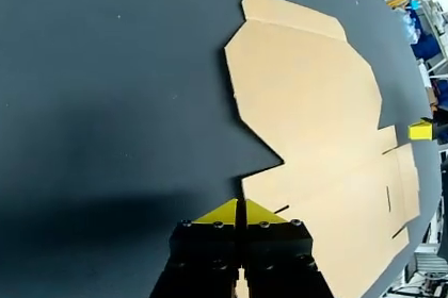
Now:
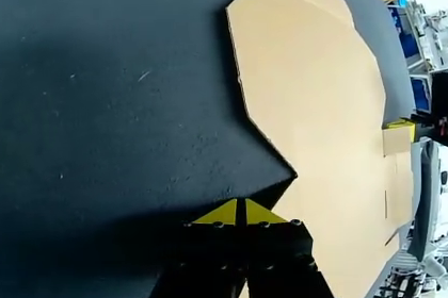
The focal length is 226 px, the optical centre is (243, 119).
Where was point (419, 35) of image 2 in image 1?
[439, 34]
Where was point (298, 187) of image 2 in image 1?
[285, 172]
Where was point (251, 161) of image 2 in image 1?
[246, 151]
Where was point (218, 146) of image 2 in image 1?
[222, 141]
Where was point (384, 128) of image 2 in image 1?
[380, 128]
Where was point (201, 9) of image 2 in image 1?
[207, 51]
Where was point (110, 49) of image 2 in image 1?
[150, 83]
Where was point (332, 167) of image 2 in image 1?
[318, 159]
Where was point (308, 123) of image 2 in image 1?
[293, 125]
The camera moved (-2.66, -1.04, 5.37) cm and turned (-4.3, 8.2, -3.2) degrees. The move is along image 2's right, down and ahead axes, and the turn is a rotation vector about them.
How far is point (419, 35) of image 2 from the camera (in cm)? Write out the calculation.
In image 1: (439, 34)
Lens distortion: too large to triangulate
Estimated depth: about 295.3 cm
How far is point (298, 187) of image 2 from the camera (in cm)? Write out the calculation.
In image 1: (285, 172)
Lens distortion: too large to triangulate
Estimated depth: about 12.9 cm
